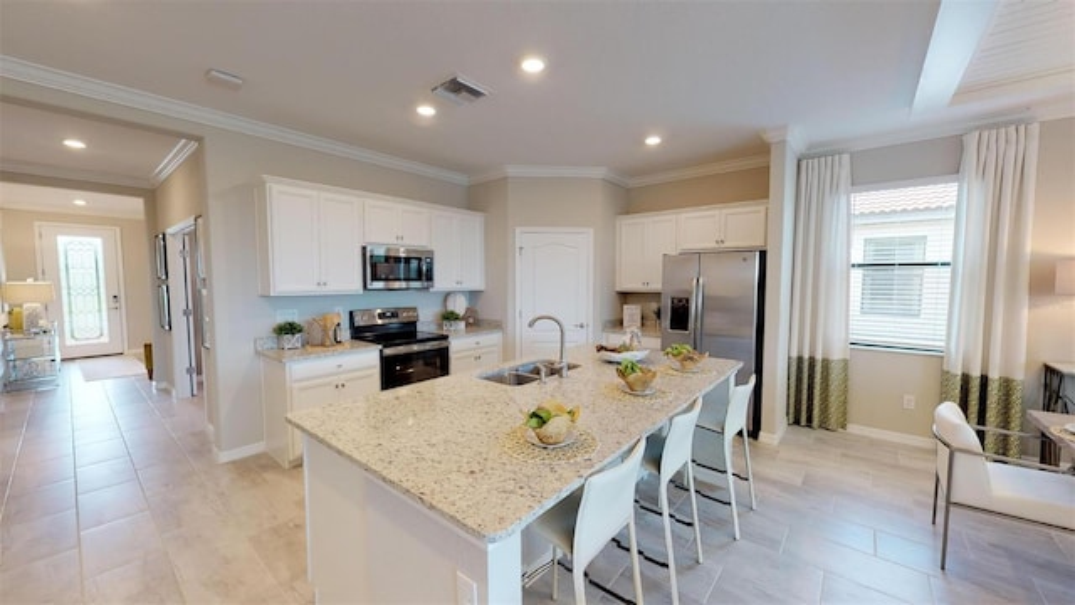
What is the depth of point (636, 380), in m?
2.111
